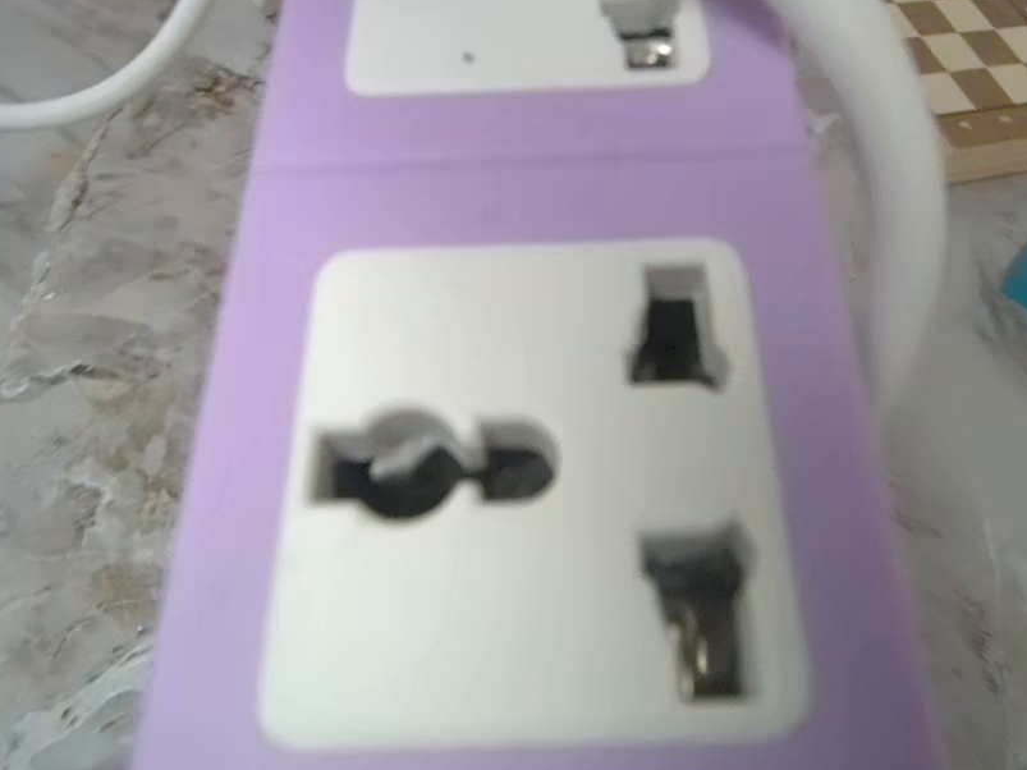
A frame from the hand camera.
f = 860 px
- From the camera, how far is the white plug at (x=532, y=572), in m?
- Approximately 0.057 m.
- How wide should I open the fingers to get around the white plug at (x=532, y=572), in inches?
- I'd estimate 1.3 in.
